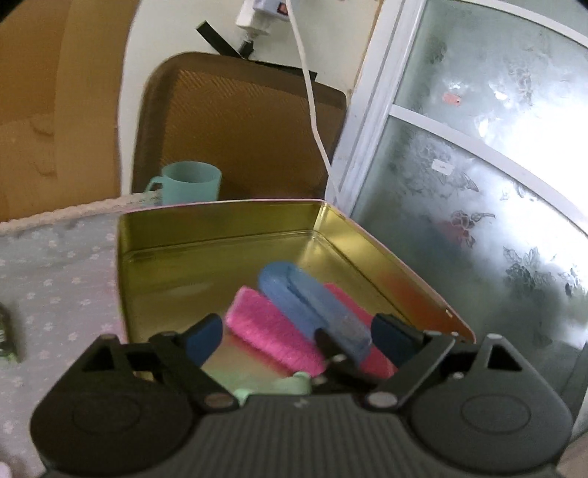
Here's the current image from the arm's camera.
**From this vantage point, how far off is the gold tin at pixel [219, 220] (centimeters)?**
about 35.2 cm

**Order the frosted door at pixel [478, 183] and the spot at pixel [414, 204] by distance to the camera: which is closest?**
the frosted door at pixel [478, 183]

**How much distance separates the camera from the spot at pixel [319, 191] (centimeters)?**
about 55.3 cm

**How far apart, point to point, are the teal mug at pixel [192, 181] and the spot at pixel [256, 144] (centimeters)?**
about 11.3 cm

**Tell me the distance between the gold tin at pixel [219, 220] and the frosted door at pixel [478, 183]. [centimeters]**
about 38.5 cm

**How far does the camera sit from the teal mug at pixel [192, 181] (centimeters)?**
about 35.0 cm

